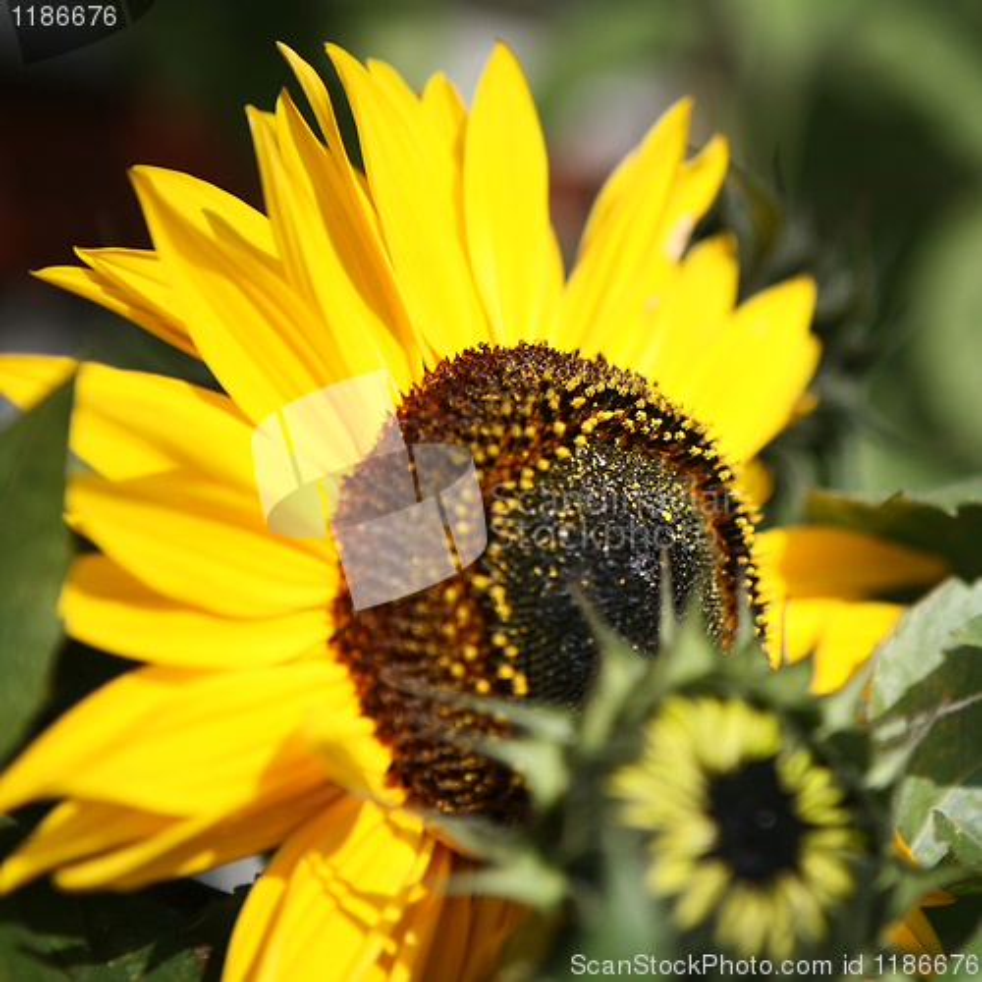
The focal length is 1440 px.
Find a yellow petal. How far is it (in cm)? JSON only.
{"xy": [415, 203], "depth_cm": 25.8}
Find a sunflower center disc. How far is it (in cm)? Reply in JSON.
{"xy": [543, 560], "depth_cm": 22.9}
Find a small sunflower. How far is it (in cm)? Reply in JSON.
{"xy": [741, 825], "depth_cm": 19.1}
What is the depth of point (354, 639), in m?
0.232
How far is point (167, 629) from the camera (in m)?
0.216
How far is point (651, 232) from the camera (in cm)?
29.5
